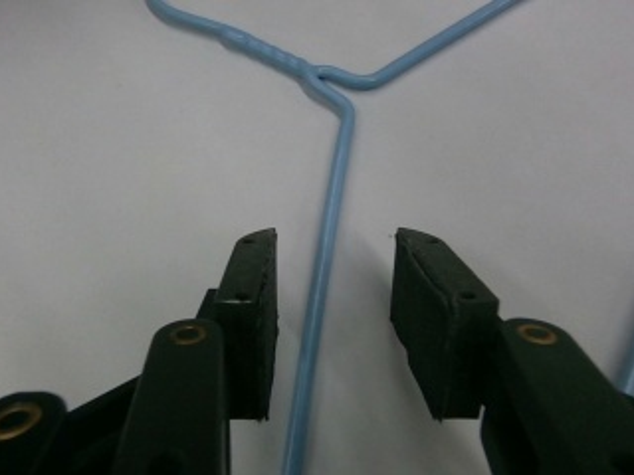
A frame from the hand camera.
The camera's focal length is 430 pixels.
Prompt: From where this photo was taken, how far away is point x=539, y=313 in cm? Use a full sentence.
Response: Relative to the camera, point x=539, y=313 sits at a depth of 11.5 centimetres.

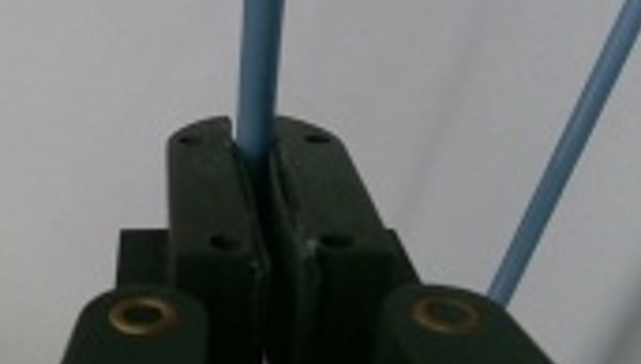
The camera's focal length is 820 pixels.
Prompt: From where this photo was taken, how far away is point x=462, y=151 in cm? Use a full sentence.
Response: Relative to the camera, point x=462, y=151 sits at a depth of 22.8 centimetres.

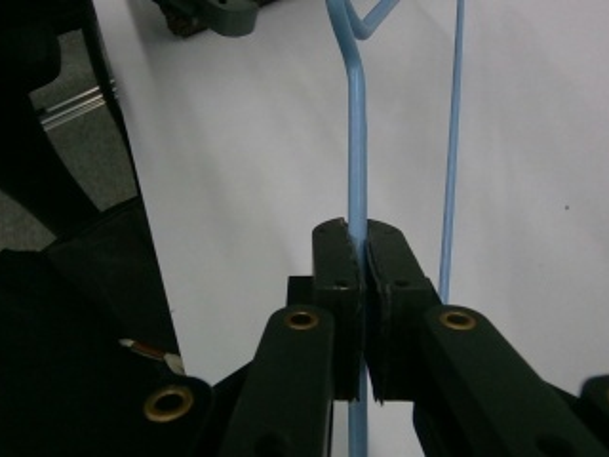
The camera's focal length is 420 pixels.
Prompt: From where this photo was taken, how far away is point x=581, y=126 in cm? Use a full sentence.
Response: Relative to the camera, point x=581, y=126 sits at a depth of 24.1 centimetres.

